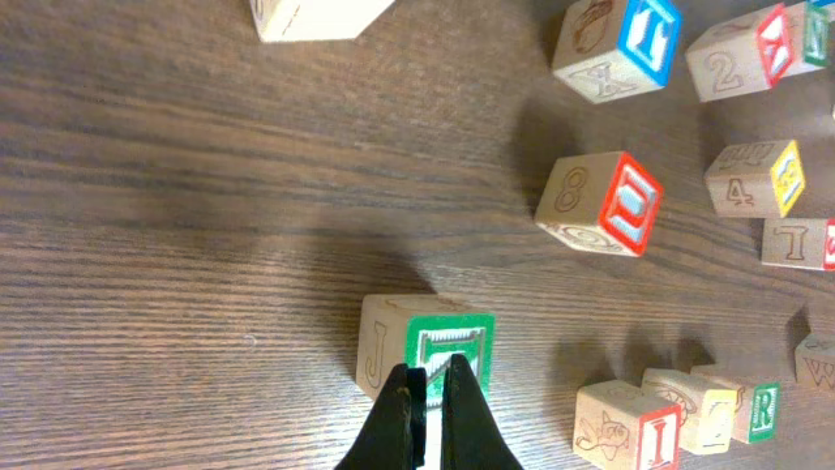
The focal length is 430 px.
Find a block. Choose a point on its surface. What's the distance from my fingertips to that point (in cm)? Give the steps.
Where the fingertips would meet: at (414, 385), depth ≈ 9.5 cm
Block: at (619, 33), depth ≈ 14.5 cm
Ahead = object depth - fingertip depth = 14.5 - 9.5 = 5.0 cm
Right of the fingertips ≈ 7.0 cm
Down from the fingertips ≈ -10.4 cm
Straight-line distance = √(ahead² + right² + down²) = √(5.0² + 7.0² + (-10.4)²) = 13.5 cm
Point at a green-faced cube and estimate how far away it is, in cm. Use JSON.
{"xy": [419, 328], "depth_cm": 11.4}
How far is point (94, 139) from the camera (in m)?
0.100
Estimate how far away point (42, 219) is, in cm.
9.6
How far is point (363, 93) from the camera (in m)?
0.133
